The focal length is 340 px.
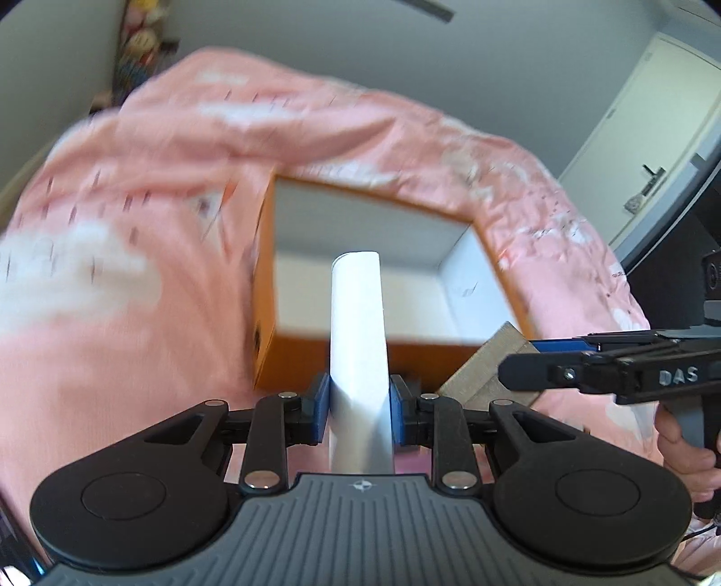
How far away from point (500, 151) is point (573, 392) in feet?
3.676

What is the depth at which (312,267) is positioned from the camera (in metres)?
0.446

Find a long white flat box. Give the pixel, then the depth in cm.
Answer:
(358, 325), 15.4 cm

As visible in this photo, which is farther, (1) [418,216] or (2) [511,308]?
(1) [418,216]

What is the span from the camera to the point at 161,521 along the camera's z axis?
0.042 meters

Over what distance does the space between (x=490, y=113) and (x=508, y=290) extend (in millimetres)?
2090

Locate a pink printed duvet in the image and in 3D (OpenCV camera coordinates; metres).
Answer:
(113, 316), at (-0.185, 0.011, 0.202)

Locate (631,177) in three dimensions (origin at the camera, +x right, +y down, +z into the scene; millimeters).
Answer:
(1878, -864, 1654)

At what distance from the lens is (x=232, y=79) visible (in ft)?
2.216

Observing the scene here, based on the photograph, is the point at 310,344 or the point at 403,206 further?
the point at 403,206

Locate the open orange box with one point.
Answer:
[289,347]

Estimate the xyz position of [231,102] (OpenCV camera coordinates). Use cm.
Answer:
(-28.8, -44.3, 61.4)

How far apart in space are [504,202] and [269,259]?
0.792 metres

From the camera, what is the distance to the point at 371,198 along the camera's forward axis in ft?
1.333

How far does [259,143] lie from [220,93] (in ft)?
1.028

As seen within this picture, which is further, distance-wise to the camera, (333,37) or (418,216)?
(333,37)

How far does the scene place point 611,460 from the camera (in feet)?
0.172

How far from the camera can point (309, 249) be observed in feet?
1.503

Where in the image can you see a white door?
(645, 131)

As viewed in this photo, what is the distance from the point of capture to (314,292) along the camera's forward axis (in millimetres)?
420

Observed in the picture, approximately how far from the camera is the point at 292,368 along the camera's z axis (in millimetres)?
274

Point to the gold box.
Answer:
(487, 365)
